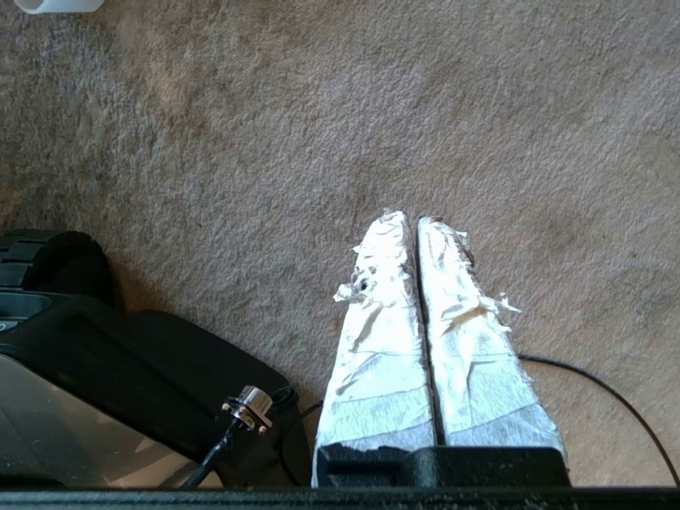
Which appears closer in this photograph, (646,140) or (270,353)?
(646,140)

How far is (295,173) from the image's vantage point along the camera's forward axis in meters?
0.468

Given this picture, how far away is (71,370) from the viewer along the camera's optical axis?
281mm

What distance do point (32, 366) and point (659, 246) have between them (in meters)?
0.551

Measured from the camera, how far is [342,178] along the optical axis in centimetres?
46.6

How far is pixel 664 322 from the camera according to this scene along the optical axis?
48.6cm

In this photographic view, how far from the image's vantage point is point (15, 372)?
0.268 meters

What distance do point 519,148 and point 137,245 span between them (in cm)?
41.4

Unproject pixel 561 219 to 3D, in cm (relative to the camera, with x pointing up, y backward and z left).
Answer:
(3.6, -45.7, -23.0)

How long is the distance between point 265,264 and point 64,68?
26.9cm

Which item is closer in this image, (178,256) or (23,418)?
(23,418)

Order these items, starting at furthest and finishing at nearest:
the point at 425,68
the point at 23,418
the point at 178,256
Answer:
the point at 178,256, the point at 425,68, the point at 23,418

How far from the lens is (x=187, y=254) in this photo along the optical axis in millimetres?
509

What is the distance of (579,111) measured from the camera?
42.3 cm

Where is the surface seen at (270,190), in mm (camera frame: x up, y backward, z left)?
(66, -477, 71)

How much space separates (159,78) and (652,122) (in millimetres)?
481

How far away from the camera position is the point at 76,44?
0.448 meters

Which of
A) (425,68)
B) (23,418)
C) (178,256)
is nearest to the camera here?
(23,418)

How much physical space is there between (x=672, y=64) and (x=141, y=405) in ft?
1.732

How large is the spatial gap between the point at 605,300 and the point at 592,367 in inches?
3.40

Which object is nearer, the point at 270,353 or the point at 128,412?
the point at 128,412

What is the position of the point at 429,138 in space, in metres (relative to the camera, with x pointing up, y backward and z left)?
(0.114, -0.444, -0.089)

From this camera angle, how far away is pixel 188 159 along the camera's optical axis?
18.68 inches
